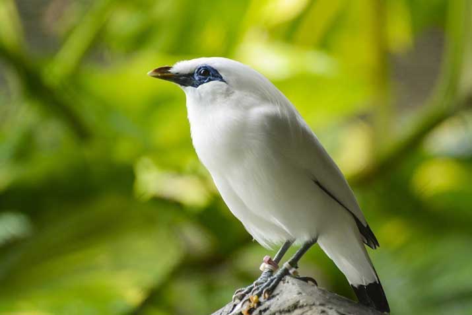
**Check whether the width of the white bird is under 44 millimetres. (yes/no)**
no

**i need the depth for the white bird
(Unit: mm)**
about 645 millimetres

